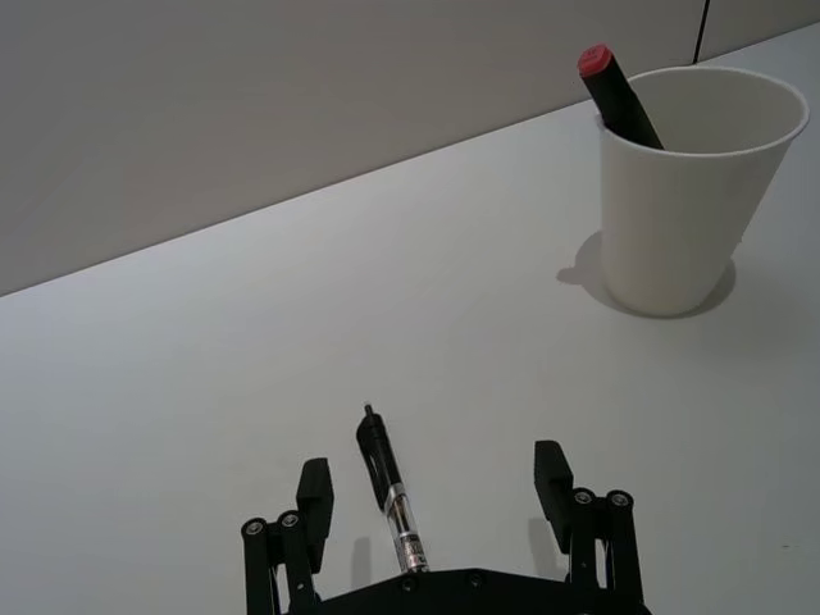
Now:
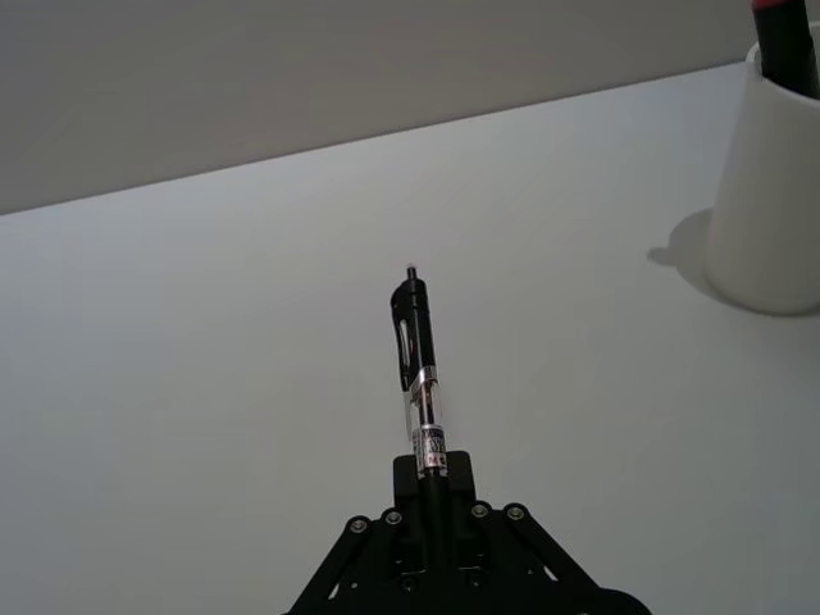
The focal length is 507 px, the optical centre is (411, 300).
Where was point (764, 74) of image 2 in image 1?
[606, 125]
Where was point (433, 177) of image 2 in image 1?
[366, 224]
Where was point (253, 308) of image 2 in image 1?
[207, 366]
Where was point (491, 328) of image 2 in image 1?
[420, 360]
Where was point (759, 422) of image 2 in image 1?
[652, 416]
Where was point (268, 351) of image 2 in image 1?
[223, 405]
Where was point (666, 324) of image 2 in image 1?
[574, 338]
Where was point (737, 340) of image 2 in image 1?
[634, 344]
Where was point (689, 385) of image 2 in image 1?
[594, 390]
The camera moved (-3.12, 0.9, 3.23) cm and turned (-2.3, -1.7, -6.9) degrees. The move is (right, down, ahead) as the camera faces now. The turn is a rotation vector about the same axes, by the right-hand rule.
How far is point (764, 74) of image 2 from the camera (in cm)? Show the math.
Same point in image 1: (606, 125)
Lens distortion: small
Corrected for the turn = (606, 125) rotated by (2.3, 1.7, 6.9) degrees = (648, 126)
Disparity in x = 648 − 764 = -116 px
Pixels from centre = 648 − 411 = 237 px
Depth = (focal length × move right − pixels from centre × move ahead) ÷ disparity = (507 × (-3.12) − 237 × 3.23) ÷ (-116) = (-1581.84 − 765.51) ÷ (-116) = -2347.35 ÷ (-116) = 20.2 cm
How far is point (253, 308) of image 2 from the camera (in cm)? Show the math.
Same point in image 1: (207, 366)
Lens distortion: small
Corrected for the turn = (207, 366) rotated by (2.3, 1.7, 6.9) degrees = (220, 321)
Disparity in x = 220 − 253 = -33 px
Pixels from centre = 220 − 411 = -191 px
Depth = (focal length × move right − pixels from centre × move ahead) ÷ disparity = (507 × (-3.12) − (-191) × 3.23) ÷ (-33) = (-1581.84 − (-616.93)) ÷ (-33) = -964.91 ÷ (-33) = 29.2 cm
